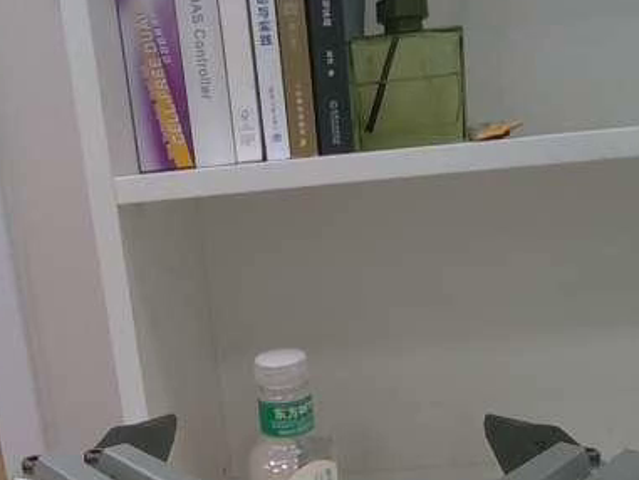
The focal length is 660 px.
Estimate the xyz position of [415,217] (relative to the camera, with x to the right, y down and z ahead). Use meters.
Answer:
(0.096, -0.022, 0.674)

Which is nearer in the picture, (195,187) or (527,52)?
(195,187)

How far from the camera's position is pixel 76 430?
28.80 inches

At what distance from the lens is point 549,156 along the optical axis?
16.69 inches

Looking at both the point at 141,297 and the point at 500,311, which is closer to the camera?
the point at 141,297

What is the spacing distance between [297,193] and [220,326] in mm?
163

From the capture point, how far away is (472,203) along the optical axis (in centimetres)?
67.0

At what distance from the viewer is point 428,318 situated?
0.688m

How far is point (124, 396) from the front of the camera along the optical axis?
1.500ft

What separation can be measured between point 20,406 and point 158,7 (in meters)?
0.483

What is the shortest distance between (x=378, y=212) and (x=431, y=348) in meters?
0.154

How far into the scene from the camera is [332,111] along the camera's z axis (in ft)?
1.572

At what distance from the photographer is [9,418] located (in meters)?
0.725

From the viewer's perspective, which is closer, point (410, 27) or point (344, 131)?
point (344, 131)

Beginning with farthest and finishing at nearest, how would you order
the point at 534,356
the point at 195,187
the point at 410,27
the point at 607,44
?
the point at 534,356 → the point at 607,44 → the point at 410,27 → the point at 195,187

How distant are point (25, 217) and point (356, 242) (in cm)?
35.3

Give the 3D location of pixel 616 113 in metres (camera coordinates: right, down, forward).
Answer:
(0.287, -0.122, 0.654)

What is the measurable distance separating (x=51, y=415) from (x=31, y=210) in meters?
0.233

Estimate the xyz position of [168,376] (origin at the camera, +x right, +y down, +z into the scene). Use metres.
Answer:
(-0.121, 0.110, 0.520)

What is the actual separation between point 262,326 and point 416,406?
18.6 cm

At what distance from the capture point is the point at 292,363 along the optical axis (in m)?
0.475

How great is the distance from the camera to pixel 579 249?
2.208 feet

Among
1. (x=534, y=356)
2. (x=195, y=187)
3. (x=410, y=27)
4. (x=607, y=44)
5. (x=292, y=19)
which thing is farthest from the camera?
(x=534, y=356)
